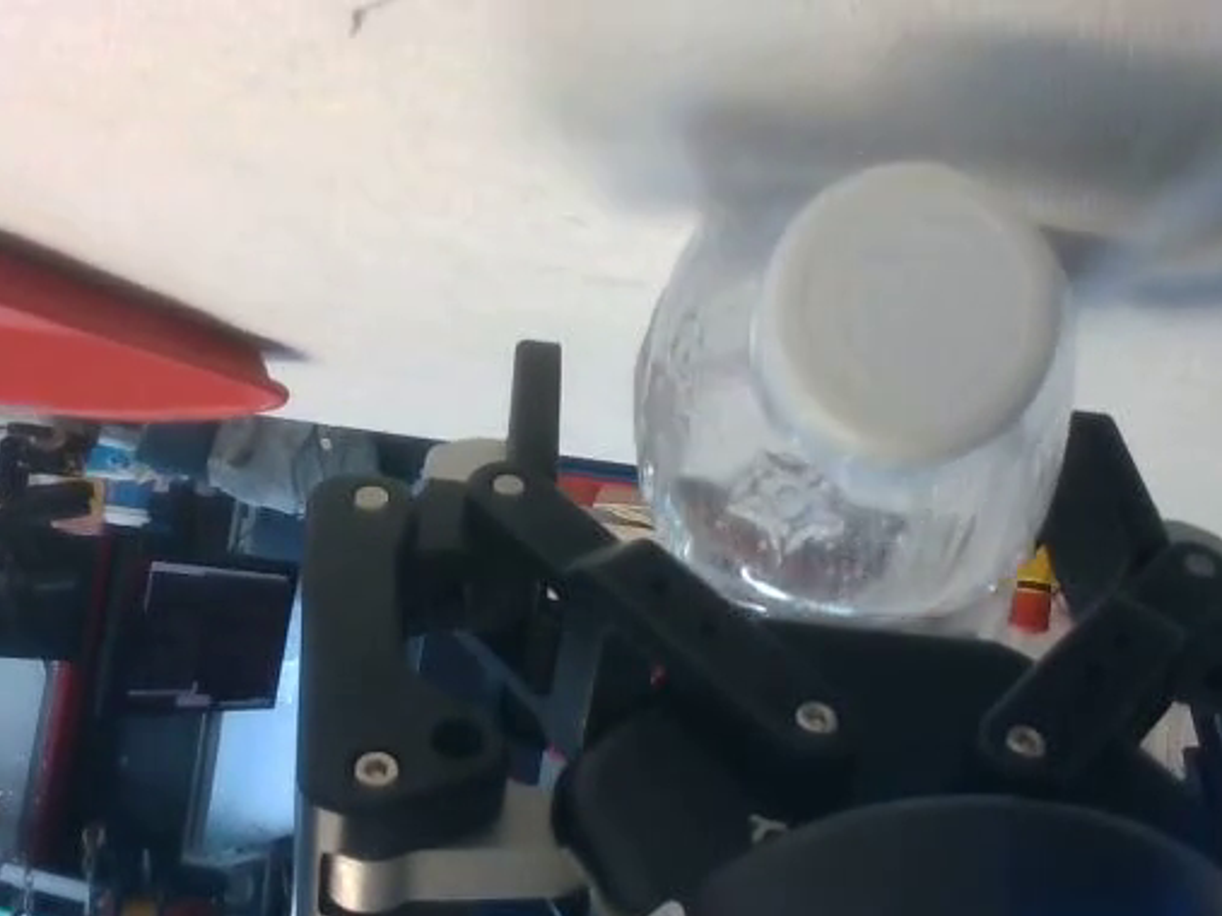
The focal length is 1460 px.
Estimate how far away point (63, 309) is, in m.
0.398
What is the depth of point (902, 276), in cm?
15.5
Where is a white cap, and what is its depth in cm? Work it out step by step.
Pixel: (912, 295)
Opposite edges: (882, 464), (937, 165)
Span in the image = sqrt((937 - 882)^2 + (464 - 165)^2) = 304 px
Physical span ≈ 3.2 cm
Distance from the camera = focal length * physical span / span in the image = 1460 * 3.2 / 304 = 15.4 cm
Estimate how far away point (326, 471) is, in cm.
217.7
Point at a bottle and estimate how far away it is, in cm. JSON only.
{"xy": [854, 367], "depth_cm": 15.5}
